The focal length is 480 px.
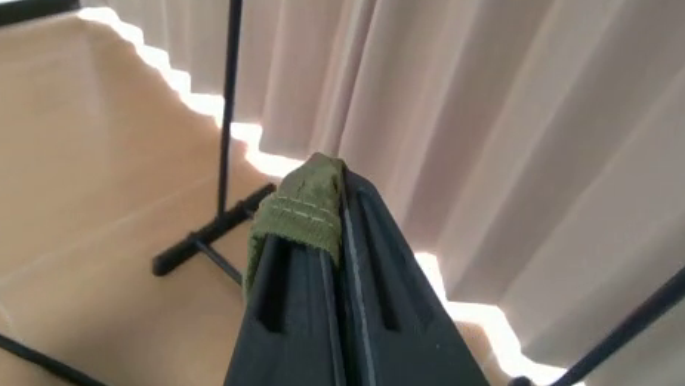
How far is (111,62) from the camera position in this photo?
1.49 metres

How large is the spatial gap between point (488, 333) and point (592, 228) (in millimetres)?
311

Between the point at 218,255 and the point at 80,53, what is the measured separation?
3.075 ft

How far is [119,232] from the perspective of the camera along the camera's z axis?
1060mm

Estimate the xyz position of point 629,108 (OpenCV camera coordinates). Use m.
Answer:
(0.408, -0.121, 0.737)

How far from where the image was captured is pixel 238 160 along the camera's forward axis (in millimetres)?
1282

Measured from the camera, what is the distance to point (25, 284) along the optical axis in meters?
0.94

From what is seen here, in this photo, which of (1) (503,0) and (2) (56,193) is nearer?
(1) (503,0)

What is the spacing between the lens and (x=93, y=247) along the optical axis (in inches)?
40.30

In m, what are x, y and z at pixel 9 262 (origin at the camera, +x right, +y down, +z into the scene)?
(-0.725, 0.151, 0.974)

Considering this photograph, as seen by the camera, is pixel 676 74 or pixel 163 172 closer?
pixel 676 74

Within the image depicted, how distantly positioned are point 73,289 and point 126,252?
0.434 ft

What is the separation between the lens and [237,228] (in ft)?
3.70

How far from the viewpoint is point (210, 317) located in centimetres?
95.9

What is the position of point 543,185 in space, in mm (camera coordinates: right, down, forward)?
(347, -13, 882)

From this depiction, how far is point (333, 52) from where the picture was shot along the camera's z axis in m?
1.02

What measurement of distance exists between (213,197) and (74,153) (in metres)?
0.40

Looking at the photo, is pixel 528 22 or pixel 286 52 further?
pixel 286 52

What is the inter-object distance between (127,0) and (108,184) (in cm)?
56.9

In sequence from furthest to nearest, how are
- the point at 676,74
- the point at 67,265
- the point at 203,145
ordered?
the point at 203,145, the point at 67,265, the point at 676,74

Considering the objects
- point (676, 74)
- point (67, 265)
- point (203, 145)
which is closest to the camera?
point (676, 74)

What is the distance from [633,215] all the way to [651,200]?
0.04 meters

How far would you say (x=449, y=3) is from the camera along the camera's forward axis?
0.83m
